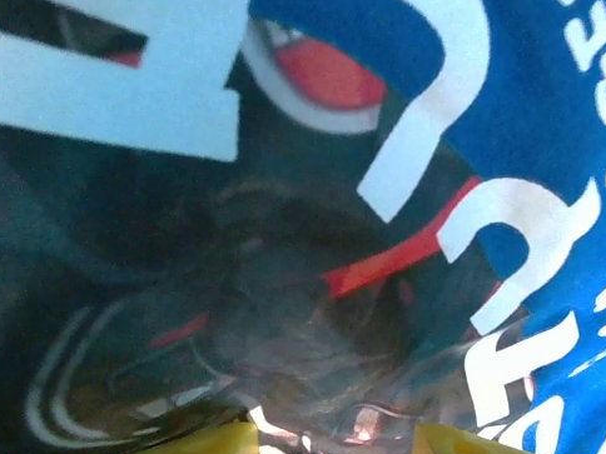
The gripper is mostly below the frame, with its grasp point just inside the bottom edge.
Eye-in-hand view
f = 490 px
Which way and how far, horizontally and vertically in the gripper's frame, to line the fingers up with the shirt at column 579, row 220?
0.05 m to the right, 0.03 m up
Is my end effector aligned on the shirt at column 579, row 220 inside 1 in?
No
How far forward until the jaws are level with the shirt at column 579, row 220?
Around 0.03 m
